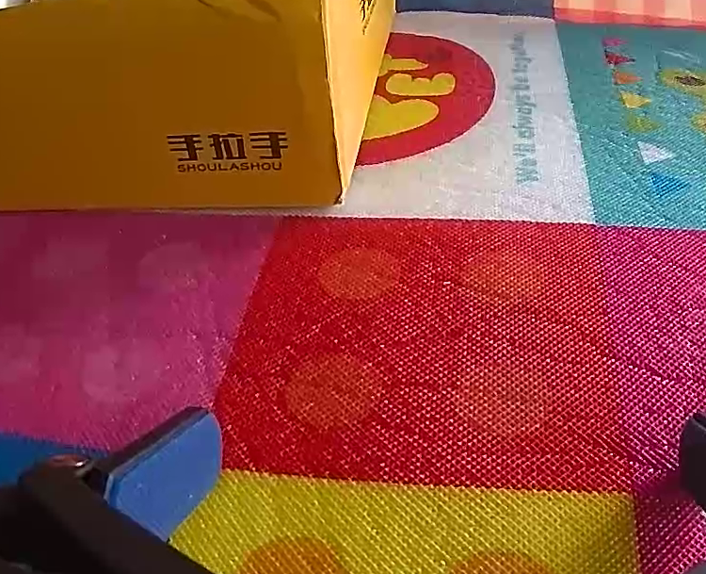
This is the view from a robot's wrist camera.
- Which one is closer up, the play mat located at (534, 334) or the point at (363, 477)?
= point at (363, 477)
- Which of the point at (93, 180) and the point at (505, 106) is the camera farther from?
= point at (505, 106)
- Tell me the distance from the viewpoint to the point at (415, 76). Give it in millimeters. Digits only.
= 297
